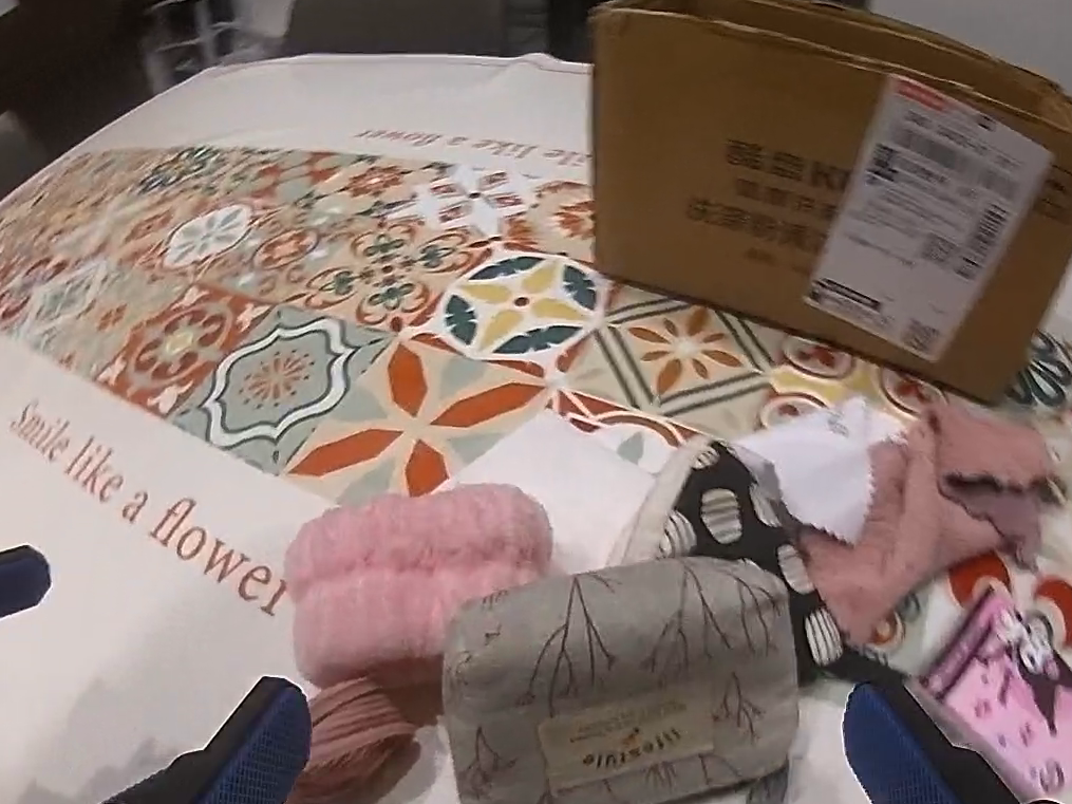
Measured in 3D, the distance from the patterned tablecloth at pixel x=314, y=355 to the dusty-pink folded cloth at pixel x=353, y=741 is 21.3 cm.
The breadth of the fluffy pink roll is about 5.4 cm.
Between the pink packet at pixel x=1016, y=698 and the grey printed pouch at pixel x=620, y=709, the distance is 13.2 cm.
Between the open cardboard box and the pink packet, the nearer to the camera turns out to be the pink packet.
